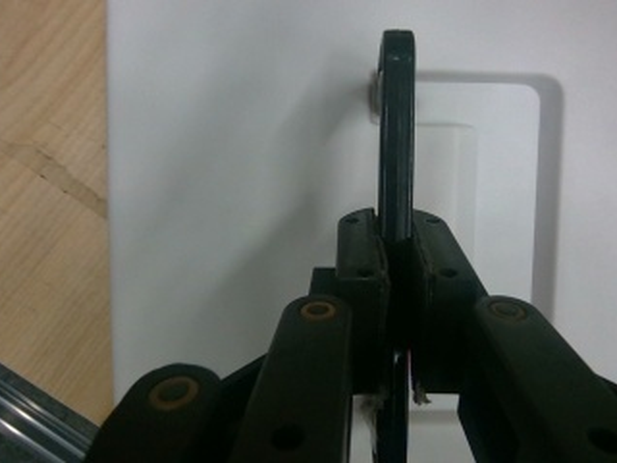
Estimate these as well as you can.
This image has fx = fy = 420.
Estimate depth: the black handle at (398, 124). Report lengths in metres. 0.088 m from the camera.
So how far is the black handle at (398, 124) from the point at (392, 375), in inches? Straight line: 2.1 in.
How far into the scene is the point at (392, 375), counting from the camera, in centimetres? 8.6 cm or so.
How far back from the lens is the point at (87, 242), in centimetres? It's 17.7 cm away.
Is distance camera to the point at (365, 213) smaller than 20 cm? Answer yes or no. yes
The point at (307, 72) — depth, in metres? 0.159 m or so.
